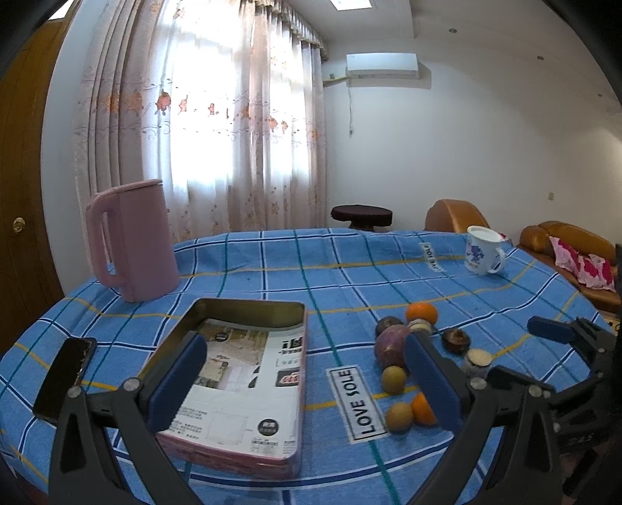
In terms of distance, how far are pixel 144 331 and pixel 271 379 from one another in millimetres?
208

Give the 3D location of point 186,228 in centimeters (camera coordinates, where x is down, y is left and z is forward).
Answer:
(-19.3, 61.2, 112.5)

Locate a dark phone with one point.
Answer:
(63, 380)

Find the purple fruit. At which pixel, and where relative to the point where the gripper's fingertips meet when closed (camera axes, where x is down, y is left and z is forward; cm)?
[390,345], offset (4.5, -8.7, 8.9)

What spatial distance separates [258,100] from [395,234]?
143.6 cm

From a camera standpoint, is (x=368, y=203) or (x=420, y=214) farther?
(x=368, y=203)

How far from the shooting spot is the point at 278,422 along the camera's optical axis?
0.178 metres

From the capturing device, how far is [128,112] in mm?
641

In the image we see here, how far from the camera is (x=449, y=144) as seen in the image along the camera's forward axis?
6.389ft

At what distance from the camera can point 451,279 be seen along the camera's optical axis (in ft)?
1.440

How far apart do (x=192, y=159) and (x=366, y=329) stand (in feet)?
4.009

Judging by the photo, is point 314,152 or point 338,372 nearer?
point 338,372

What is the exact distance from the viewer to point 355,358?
256mm

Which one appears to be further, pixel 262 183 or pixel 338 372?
pixel 262 183

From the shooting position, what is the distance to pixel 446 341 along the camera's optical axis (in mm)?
252

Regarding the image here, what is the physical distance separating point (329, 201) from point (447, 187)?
4.522ft

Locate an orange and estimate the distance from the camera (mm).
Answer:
(422, 408), 158 mm

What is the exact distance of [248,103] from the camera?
3.968 feet

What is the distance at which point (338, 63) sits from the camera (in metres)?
2.027

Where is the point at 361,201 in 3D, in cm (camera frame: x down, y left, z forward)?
(-73.3, -65.1, 257.3)
